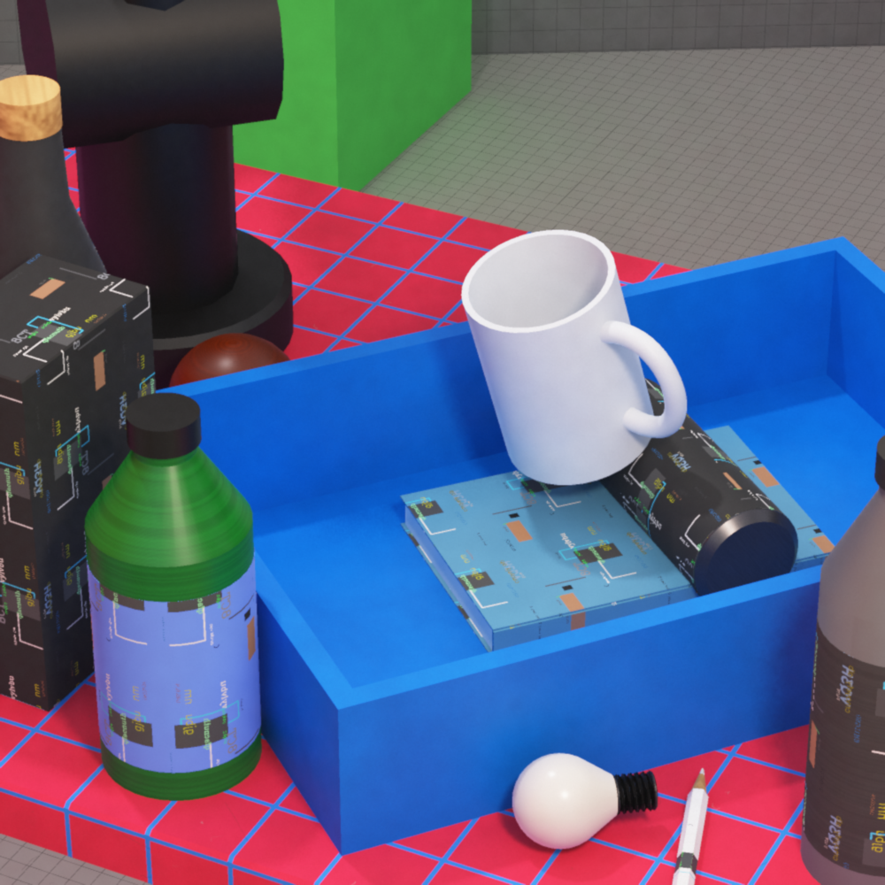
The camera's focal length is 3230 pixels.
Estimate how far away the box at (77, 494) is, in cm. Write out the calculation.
Real size ≈ 18.5 cm
Opposite edges: (77, 265), (77, 686)
Apparent size = 686 - 265 = 421 px
Distance = focal length · real size / apparent size = 3230 · 18.5 / 421 = 141.9 cm
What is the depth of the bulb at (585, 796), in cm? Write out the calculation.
Real size ≈ 3.3 cm
Opposite edges: (576, 845), (592, 765)
Apparent size = √((592 - 576)² + (845 - 765)²) = 82 px
Distance = focal length · real size / apparent size = 3230 · 3.3 / 82 = 130.0 cm
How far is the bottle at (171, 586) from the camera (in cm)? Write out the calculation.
Real size ≈ 17.8 cm
Opposite edges: (162, 392), (181, 800)
Apparent size = √((181 - 162)² + (800 - 392)²) = 408 px
Distance = focal length · real size / apparent size = 3230 · 17.8 / 408 = 140.9 cm
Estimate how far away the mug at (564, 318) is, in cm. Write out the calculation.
Real size ≈ 11.5 cm
Opposite edges: (538, 232), (612, 473)
Apparent size = √((612 - 538)² + (473 - 232)²) = 252 px
Distance = focal length · real size / apparent size = 3230 · 11.5 / 252 = 147.4 cm
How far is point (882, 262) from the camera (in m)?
3.550
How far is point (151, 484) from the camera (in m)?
1.293
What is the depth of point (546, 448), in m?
1.473
